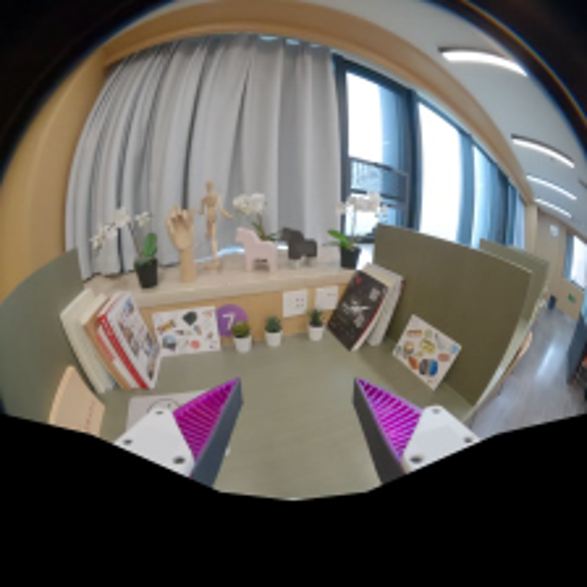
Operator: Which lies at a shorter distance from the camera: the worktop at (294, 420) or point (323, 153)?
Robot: worktop at (294, 420)
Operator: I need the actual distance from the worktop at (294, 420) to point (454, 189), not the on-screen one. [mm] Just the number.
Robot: 2350
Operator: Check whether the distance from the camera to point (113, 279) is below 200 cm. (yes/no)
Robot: yes
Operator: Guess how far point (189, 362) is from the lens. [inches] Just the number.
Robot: 25.0
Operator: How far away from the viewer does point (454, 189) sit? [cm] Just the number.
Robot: 164.6
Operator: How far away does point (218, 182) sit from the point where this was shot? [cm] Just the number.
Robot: 90.2
